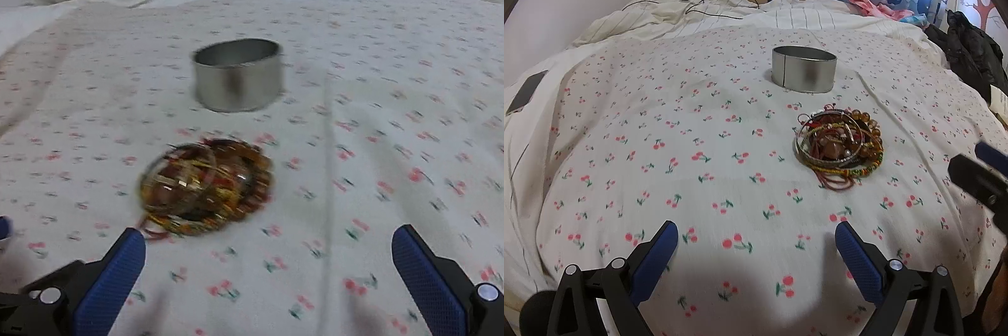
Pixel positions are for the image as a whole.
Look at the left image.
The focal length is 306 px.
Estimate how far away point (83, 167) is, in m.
0.264
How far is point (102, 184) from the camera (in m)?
0.244
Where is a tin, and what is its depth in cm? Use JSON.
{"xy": [238, 81], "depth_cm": 29.0}
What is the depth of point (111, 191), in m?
0.237
